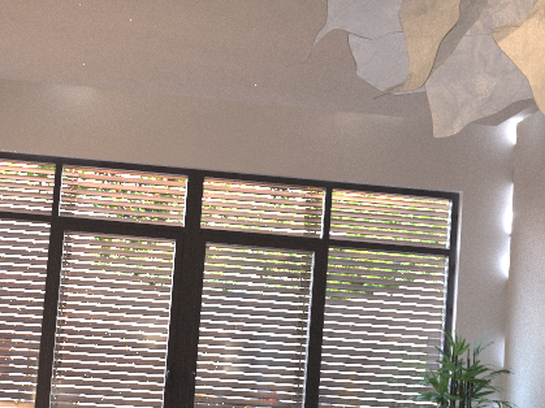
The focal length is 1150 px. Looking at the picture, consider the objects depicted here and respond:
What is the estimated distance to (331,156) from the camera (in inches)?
385

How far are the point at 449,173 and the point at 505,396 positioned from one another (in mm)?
1951

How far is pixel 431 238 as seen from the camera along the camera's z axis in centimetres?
1000

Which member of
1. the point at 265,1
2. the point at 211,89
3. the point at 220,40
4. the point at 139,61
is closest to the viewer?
the point at 265,1

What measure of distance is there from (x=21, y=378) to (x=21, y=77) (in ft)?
8.05

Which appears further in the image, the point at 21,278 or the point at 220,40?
the point at 21,278

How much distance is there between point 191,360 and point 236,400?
51 cm

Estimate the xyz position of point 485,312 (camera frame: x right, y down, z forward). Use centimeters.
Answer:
(181, 93, 980)

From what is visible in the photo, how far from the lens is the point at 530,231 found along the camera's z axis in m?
9.45

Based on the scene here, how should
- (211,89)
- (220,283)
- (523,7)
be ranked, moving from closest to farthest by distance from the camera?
(523,7) → (211,89) → (220,283)

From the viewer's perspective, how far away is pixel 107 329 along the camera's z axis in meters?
9.52

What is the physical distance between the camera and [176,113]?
31.7 ft

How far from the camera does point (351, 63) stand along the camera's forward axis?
799cm

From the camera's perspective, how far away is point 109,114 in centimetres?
957

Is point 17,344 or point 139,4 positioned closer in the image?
point 139,4

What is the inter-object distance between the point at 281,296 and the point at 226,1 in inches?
139

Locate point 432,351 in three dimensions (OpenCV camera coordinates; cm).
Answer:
(137, 127, 987)

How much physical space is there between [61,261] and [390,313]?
2823 millimetres

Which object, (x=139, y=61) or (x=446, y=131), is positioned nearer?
(x=446, y=131)

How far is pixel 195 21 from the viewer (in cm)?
727

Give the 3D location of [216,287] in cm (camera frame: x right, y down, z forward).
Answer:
(-47, 71, 969)

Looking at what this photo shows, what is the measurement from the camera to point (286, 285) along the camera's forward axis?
977cm

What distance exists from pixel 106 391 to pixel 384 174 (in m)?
2.97
